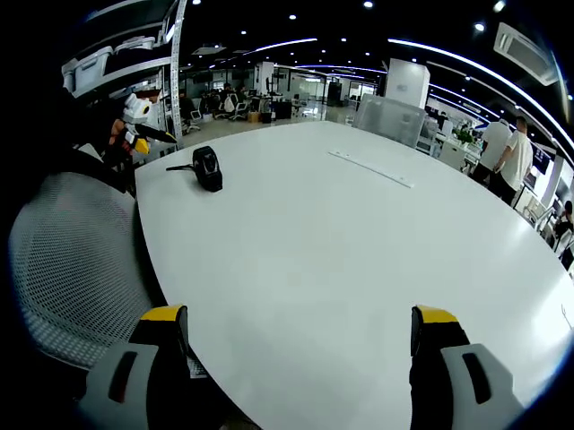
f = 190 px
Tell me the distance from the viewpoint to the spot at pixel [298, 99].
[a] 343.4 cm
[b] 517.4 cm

[b] 517.4 cm

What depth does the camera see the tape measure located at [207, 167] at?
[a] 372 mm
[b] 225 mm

[a] 372 mm

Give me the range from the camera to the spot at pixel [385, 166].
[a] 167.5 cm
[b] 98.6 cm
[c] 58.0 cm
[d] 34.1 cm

[c] 58.0 cm

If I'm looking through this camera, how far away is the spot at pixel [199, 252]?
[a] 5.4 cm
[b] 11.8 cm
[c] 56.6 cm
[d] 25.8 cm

[d] 25.8 cm

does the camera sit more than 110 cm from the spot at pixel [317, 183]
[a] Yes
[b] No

[b] No

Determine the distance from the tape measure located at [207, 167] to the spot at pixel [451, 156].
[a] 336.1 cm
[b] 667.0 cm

[a] 336.1 cm

